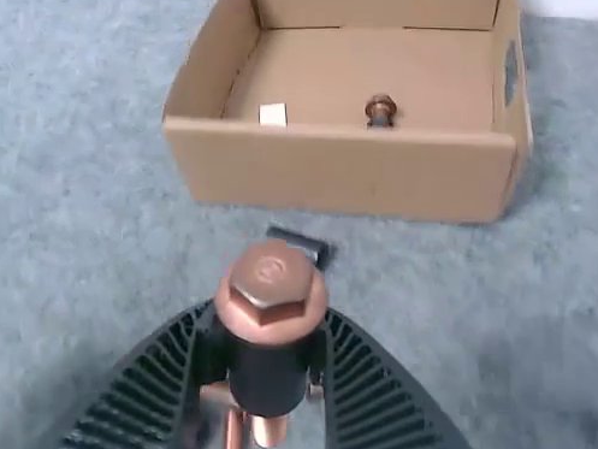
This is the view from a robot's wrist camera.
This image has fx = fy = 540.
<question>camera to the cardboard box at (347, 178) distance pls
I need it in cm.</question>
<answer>approximately 30.0 centimetres</answer>
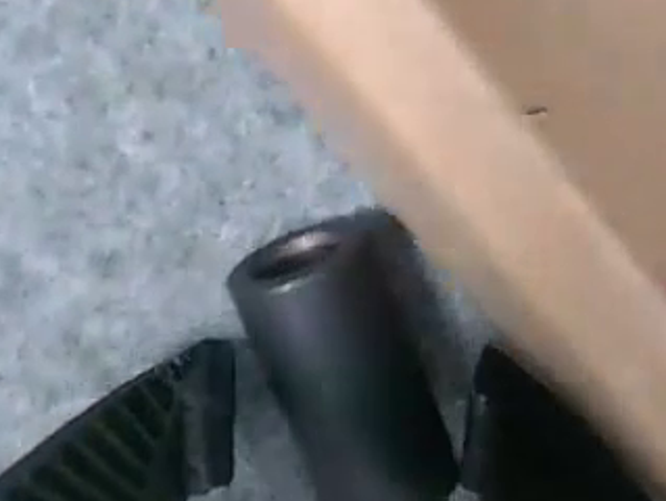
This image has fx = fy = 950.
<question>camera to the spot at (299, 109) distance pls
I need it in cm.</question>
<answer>approximately 11.4 centimetres</answer>
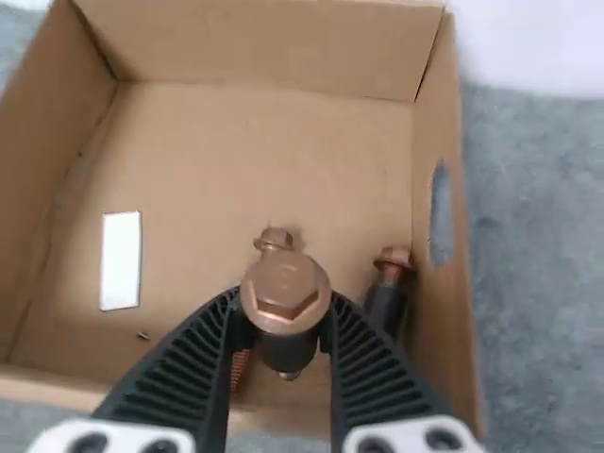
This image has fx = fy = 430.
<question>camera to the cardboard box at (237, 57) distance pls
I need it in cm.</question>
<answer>approximately 25.1 centimetres</answer>
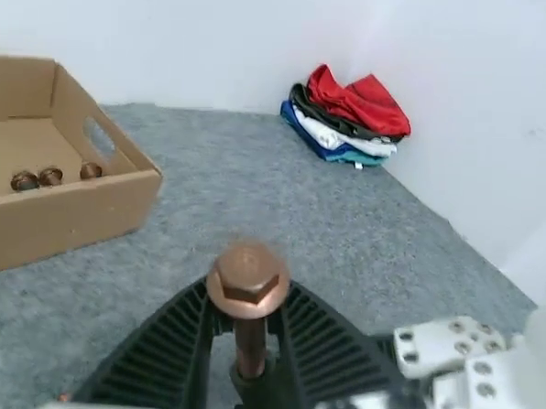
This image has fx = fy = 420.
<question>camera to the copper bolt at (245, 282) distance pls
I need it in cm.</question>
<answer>approximately 10.6 centimetres</answer>
